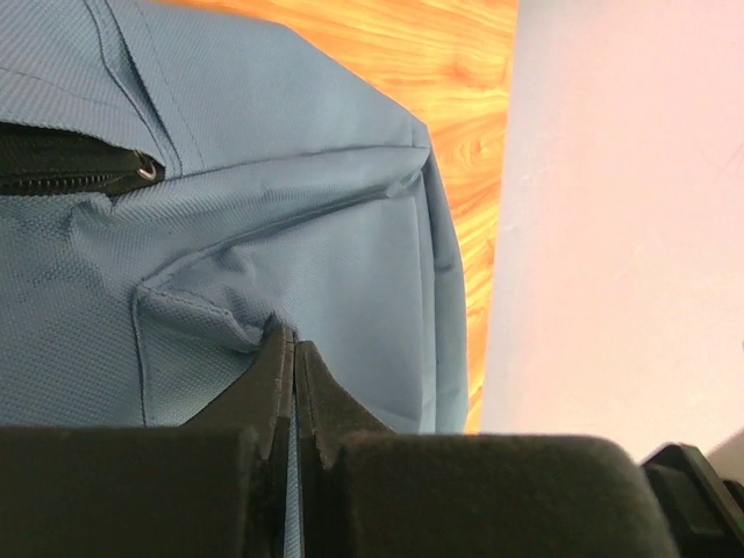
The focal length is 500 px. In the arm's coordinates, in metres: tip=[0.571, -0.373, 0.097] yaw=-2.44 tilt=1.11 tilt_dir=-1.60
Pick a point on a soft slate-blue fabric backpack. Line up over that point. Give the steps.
Soft slate-blue fabric backpack: pixel (113, 186)
Where the gripper would land: (232, 332)
Gap right in the picture ≈ -0.034 m
Gap up in the picture ≈ 0.045 m
Picture right, in the arm's axes = (cos(yaw), sin(yaw)) = (cos(-2.44), sin(-2.44)) = (-0.764, -0.645)
Picture up, in the arm's axes = (-sin(yaw), cos(yaw)) = (0.645, -0.764)
Move = gap right × picture right + gap up × picture up = -0.034 × (-0.764, -0.645) + 0.045 × (0.645, -0.764) = (0.055, -0.012) m
Target = tip + move = (0.571, -0.373) + (0.055, -0.012) = (0.626, -0.385) m
Length of the move = √(0.055² + (-0.012)²) = 0.056 m
Already lined up (within 0.02 m)? 0.056 ≥ 0.02, so no
